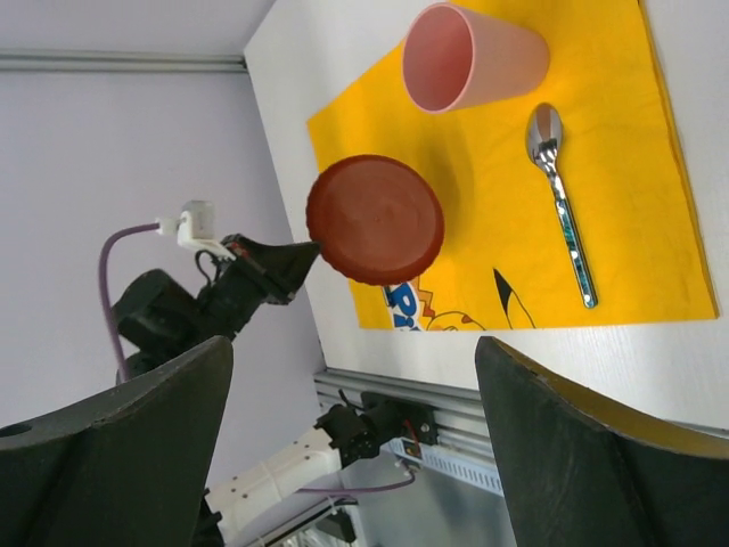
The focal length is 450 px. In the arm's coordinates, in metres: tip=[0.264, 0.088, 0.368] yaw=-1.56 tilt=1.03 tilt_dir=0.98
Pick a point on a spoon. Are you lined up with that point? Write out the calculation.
Spoon: pixel (558, 194)
Where the gripper would land if lowered straight down: (718, 209)
Gap right in the picture ≈ -0.132 m
Gap up in the picture ≈ -0.008 m (measured in the arm's xy plane; from this camera angle, the point appears above the landing spot)
Picture right, in the arm's axes = (cos(yaw), sin(yaw)) = (cos(-1.56), sin(-1.56)) = (0.011, -1.000)
Picture up, in the arm's axes = (-sin(yaw), cos(yaw)) = (1.000, 0.011)
Move = gap right * picture right + gap up * picture up = -0.132 * (0.011, -1.000) + (-0.008) * (1.000, 0.011) = (-0.009, 0.132) m
Goal = tip + move = (0.264, 0.088) + (-0.009, 0.132) = (0.255, 0.220) m
Length of the move = sqrt((-0.009)^2 + 0.132^2) = 0.132 m
Lined up (within 0.02 m)? 0.132 >= 0.02, so no
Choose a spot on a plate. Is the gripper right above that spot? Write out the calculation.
Plate: pixel (376, 219)
Where the gripper would land if lowered straight down: (718, 209)
Gap right in the picture ≈ -0.312 m
Gap up in the picture ≈ -0.059 m
Picture right, in the arm's axes = (cos(yaw), sin(yaw)) = (cos(-1.56), sin(-1.56)) = (0.011, -1.000)
Picture up, in the arm's axes = (-sin(yaw), cos(yaw)) = (1.000, 0.011)
Move = gap right * picture right + gap up * picture up = -0.312 * (0.011, -1.000) + (-0.059) * (1.000, 0.011) = (-0.062, 0.311) m
Goal = tip + move = (0.264, 0.088) + (-0.062, 0.311) = (0.202, 0.399) m
Length of the move = sqrt((-0.062)^2 + 0.311^2) = 0.317 m
Lined up (within 0.02 m)? 0.317 >= 0.02, so no
